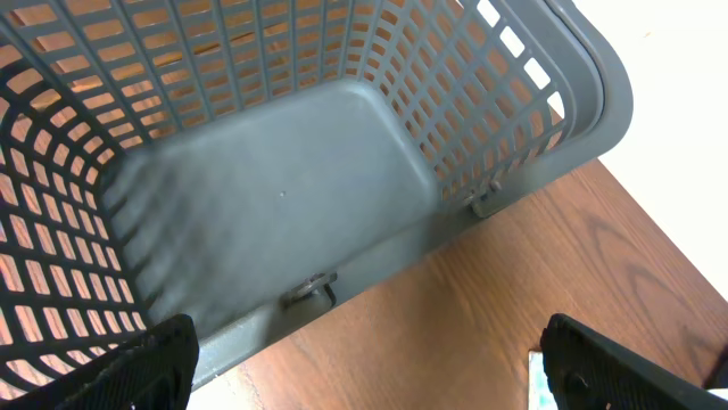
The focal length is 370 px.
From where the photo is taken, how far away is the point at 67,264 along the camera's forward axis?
290 mm

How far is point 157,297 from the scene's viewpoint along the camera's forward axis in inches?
15.18

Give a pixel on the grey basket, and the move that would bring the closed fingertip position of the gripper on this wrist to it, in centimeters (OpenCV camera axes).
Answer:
[284,195], offset (-9.8, -4.7, 35.2)

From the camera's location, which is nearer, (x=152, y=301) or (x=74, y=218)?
(x=74, y=218)

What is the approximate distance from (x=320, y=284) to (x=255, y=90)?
1.125 feet

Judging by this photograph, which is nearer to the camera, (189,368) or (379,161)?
(189,368)

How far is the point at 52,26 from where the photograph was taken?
0.255 meters

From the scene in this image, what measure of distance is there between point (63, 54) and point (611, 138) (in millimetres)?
393

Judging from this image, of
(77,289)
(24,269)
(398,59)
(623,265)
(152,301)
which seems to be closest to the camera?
(24,269)

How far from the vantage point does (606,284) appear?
1.696 feet

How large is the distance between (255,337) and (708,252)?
0.664 meters

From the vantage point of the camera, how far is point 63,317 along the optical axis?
25.6 centimetres

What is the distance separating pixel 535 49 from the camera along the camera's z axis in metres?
0.279

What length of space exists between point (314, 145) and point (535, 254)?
0.337 meters

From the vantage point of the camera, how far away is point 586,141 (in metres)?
0.222

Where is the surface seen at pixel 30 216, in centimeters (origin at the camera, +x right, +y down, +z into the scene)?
(-24.8, 0.8, 27.0)

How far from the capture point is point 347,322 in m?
0.434

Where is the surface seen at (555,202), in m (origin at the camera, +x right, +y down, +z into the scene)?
(0.282, -0.006, 0.548)
